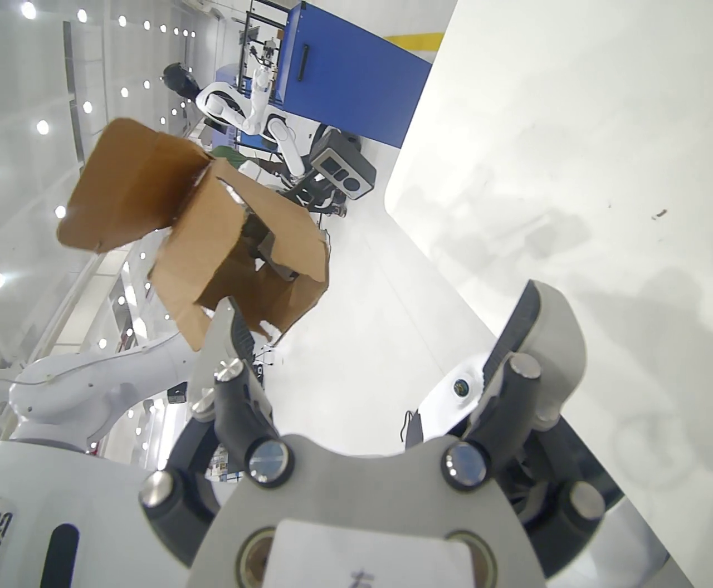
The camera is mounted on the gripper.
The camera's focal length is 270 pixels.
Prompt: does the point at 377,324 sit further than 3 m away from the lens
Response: No

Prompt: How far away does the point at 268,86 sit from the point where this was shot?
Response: Around 1.79 m

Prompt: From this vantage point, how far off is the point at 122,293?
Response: Around 4.80 m

